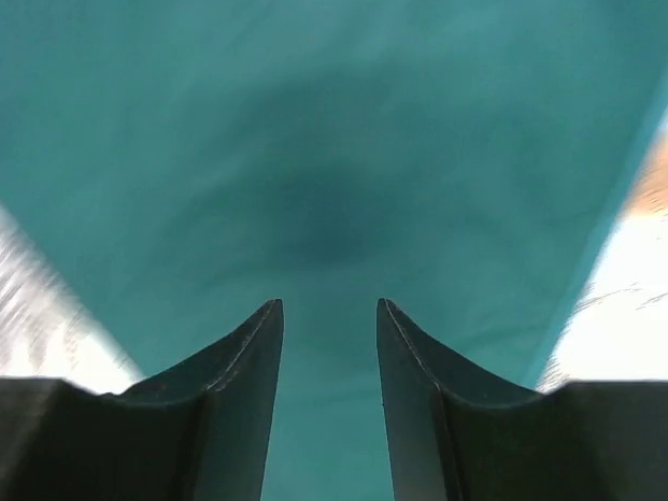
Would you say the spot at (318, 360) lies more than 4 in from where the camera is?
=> Yes.
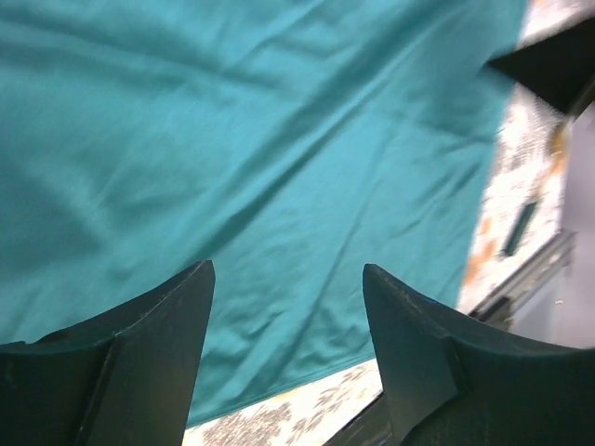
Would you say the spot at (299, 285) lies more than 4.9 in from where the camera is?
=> Yes.
